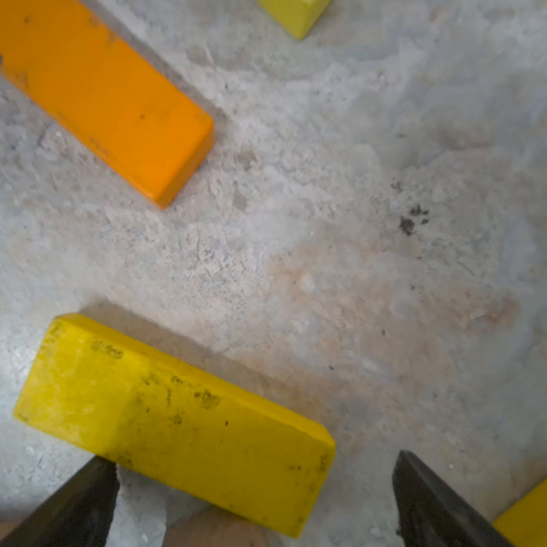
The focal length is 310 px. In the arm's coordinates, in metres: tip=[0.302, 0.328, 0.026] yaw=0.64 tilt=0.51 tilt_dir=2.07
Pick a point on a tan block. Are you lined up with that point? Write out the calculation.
Tan block: pixel (194, 532)
Going straight down, the gripper lands at: (251, 465)
Gap right in the picture ≈ -0.017 m
Gap up in the picture ≈ -0.020 m
Picture right, in the arm's axes = (cos(yaw), sin(yaw)) = (cos(0.64), sin(0.64)) = (0.802, 0.597)
Picture up, in the arm's axes = (-sin(yaw), cos(yaw)) = (-0.597, 0.802)
Move = gap right · picture right + gap up · picture up = -0.017 · (0.802, 0.597) + (-0.020) · (-0.597, 0.802) = (-0.002, -0.026) m
Goal = tip + move = (0.302, 0.328) + (-0.002, -0.026) = (0.300, 0.302) m
Length of the move = √((-0.002)² + (-0.026)²) = 0.026 m
Lined up (within 0.02 m)? 0.026 ≥ 0.02, so no
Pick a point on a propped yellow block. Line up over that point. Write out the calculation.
Propped yellow block: pixel (176, 420)
Going straight down, the gripper lands at: (251, 465)
Gap right in the picture ≈ -0.022 m
Gap up in the picture ≈ 0.015 m
Picture right, in the arm's axes = (cos(yaw), sin(yaw)) = (cos(0.64), sin(0.64)) = (0.802, 0.597)
Picture up, in the arm's axes = (-sin(yaw), cos(yaw)) = (-0.597, 0.802)
Move = gap right · picture right + gap up · picture up = -0.022 · (0.802, 0.597) + 0.015 · (-0.597, 0.802) = (-0.027, -0.001) m
Goal = tip + move = (0.302, 0.328) + (-0.027, -0.001) = (0.275, 0.327) m
Length of the move = √((-0.027)² + (-0.001)²) = 0.027 m
Already lined up (within 0.02 m)? 0.027 ≥ 0.02, so no
